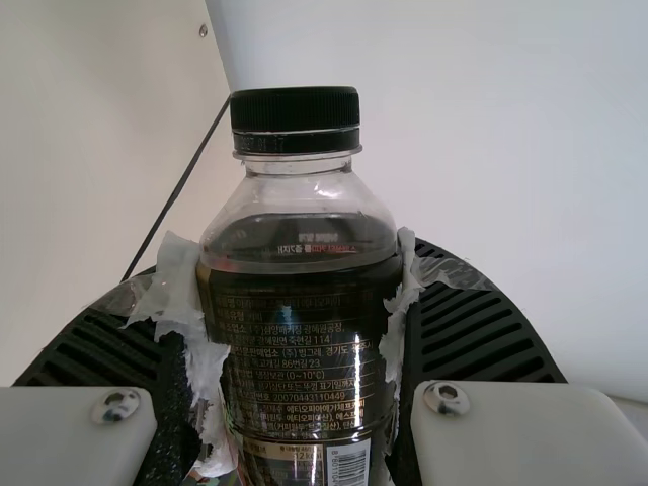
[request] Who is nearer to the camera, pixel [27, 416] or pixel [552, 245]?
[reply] It's pixel [27, 416].
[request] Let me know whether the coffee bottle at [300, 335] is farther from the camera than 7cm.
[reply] Yes.
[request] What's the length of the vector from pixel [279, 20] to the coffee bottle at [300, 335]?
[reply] Looks like 47.5cm.
